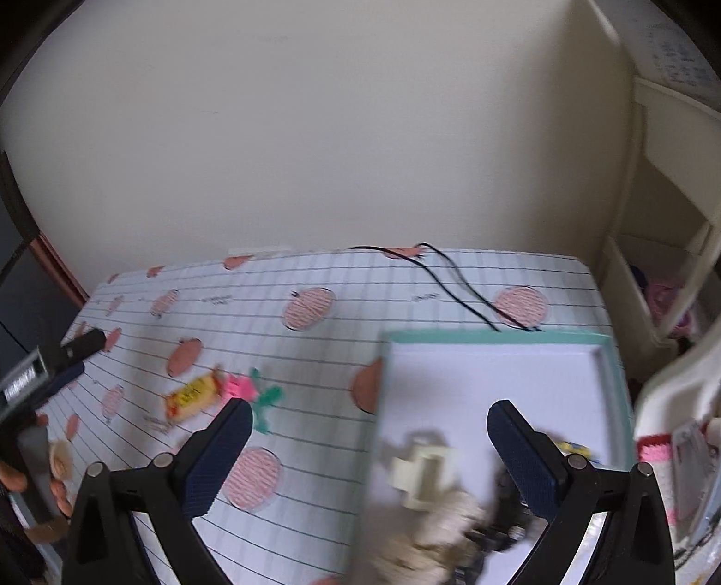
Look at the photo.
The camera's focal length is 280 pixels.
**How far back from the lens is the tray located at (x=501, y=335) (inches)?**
Maybe 9.4 in.

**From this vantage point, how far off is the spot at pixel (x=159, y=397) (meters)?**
Roughly 0.297 m from the viewpoint.

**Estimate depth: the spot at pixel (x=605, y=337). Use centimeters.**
I'd say 19.7 cm.

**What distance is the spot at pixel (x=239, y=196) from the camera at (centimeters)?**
Depth: 46.1 cm.

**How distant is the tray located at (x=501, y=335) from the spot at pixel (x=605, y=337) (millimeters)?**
approx 117 mm

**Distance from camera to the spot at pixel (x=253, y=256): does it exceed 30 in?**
No

